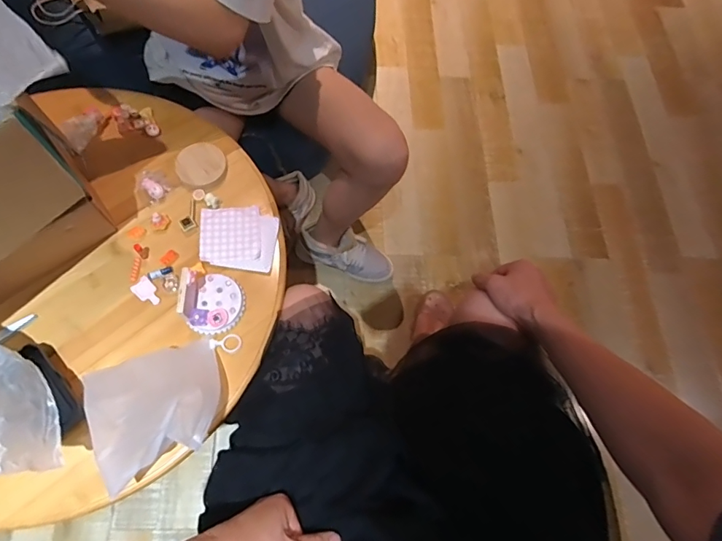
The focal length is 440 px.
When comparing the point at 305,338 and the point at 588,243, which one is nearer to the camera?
the point at 305,338

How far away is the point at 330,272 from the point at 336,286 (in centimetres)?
3.9

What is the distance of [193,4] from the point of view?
0.506 metres

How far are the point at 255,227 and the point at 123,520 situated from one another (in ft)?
2.352

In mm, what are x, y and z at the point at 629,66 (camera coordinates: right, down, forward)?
(777, -600, 1338)

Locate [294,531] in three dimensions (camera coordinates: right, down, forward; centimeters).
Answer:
(-6.6, 24.8, 43.2)

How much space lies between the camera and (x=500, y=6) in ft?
4.506

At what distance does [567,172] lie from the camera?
1244 mm

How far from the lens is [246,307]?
1.814 feet

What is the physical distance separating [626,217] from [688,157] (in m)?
0.240

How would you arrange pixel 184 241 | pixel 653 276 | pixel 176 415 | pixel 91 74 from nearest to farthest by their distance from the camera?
1. pixel 176 415
2. pixel 184 241
3. pixel 91 74
4. pixel 653 276

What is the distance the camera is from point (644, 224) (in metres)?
1.196

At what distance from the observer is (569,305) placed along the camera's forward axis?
1.150 m

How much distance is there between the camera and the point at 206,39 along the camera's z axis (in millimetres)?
543

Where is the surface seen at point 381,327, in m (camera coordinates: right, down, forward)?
(0.043, 0.133, 1.064)

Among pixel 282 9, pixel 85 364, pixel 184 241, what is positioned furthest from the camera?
pixel 282 9

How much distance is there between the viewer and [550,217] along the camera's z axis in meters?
1.212

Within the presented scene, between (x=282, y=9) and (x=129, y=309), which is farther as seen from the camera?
(x=282, y=9)

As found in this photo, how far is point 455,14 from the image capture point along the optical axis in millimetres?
1391

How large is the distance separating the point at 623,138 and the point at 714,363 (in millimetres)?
609

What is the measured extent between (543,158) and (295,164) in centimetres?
67.9

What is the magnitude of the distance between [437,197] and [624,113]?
59.9 centimetres

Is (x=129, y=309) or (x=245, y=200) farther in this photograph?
(x=245, y=200)
